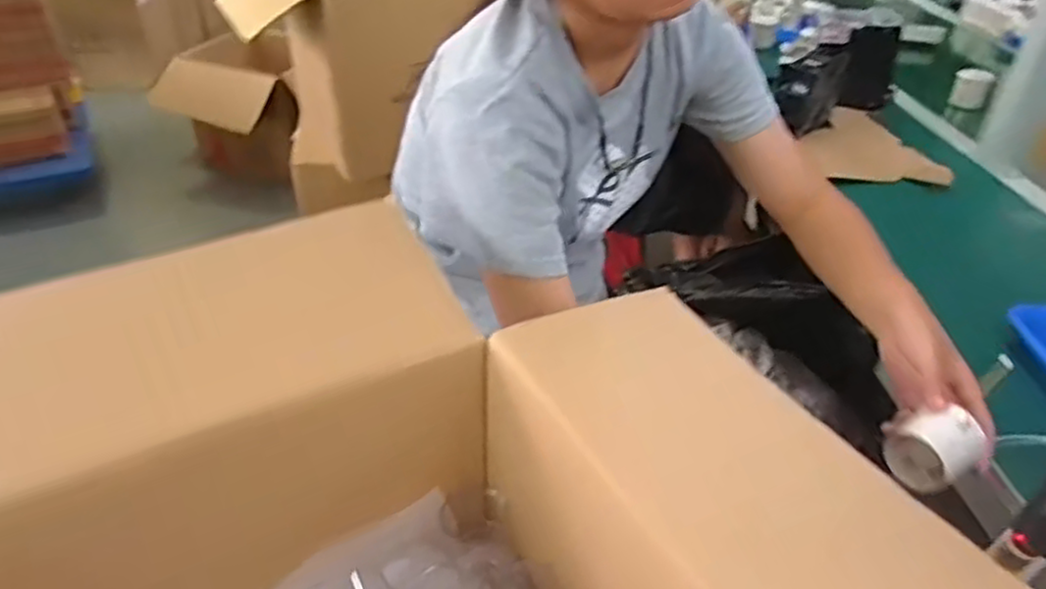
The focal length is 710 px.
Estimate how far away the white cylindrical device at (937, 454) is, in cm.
58.6
